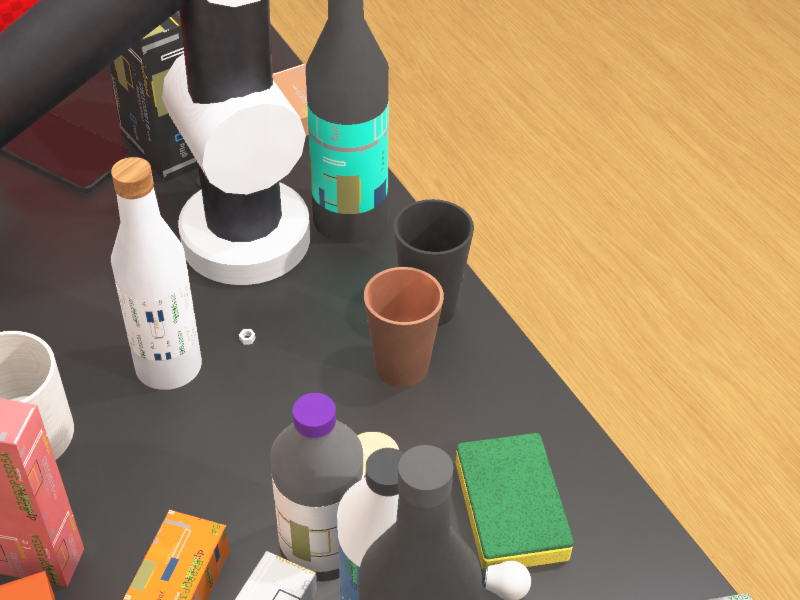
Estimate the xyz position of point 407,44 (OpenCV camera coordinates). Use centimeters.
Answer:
(1.9, -64.2, 304.2)

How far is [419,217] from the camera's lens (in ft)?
3.635

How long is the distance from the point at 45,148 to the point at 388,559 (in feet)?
2.497

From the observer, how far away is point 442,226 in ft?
3.661

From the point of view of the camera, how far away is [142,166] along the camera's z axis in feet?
3.071

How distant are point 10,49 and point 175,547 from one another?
1.397ft

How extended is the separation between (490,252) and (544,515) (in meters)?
1.594

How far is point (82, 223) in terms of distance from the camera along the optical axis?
4.026 feet

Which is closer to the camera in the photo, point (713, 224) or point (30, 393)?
point (30, 393)

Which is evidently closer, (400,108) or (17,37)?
(17,37)

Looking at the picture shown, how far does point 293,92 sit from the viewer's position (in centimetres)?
133.7

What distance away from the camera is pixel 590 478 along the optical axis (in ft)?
3.350

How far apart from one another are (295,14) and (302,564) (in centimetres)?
239.2

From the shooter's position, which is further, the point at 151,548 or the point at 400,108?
the point at 400,108

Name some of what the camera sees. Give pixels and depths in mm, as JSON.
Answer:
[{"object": "bottle", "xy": [313, 483], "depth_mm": 860}, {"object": "bulb", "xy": [507, 580], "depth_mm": 922}]

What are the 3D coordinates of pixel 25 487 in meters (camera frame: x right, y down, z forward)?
(-0.262, 0.131, 0.846)

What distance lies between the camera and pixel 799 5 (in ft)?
10.462

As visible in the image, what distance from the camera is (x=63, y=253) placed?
119.7 centimetres
